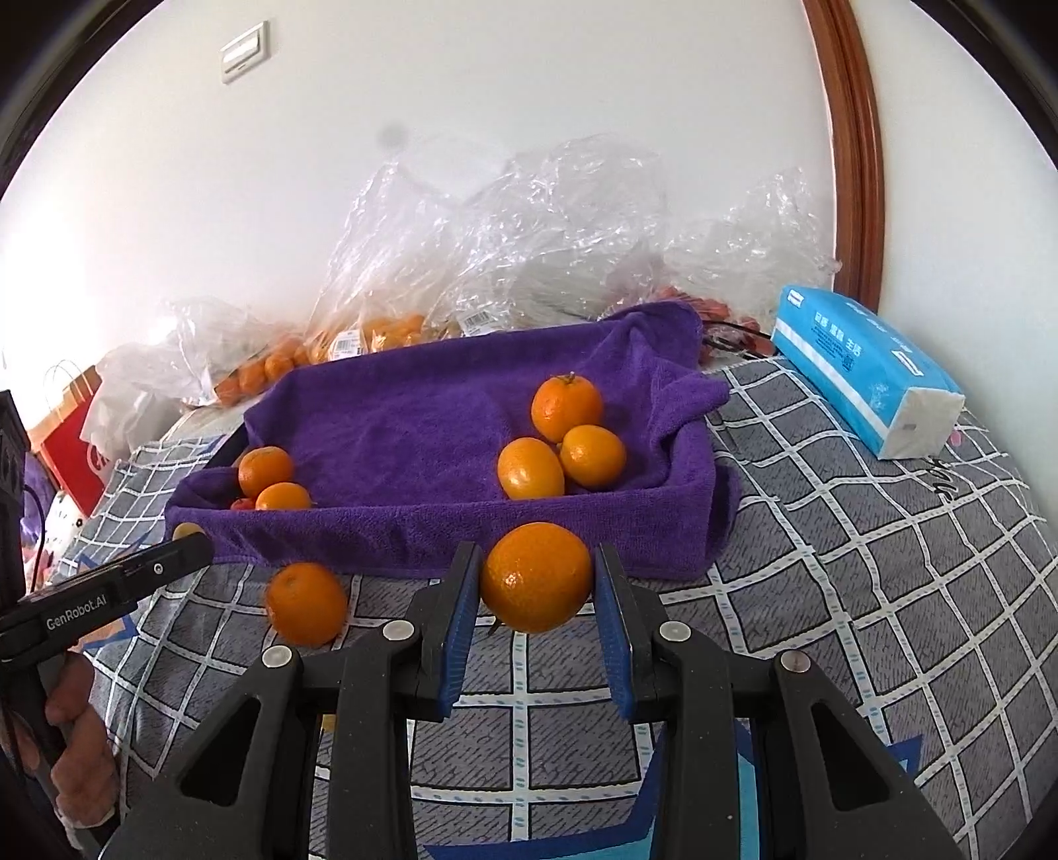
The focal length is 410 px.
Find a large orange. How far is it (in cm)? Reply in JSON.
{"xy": [537, 571], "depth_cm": 10.3}
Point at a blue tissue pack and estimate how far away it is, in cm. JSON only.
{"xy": [828, 327], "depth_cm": 22.0}
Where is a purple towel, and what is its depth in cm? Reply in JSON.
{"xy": [395, 440], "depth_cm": 27.6}
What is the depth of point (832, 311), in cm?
22.0
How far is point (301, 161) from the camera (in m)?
0.362
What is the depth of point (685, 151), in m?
0.358
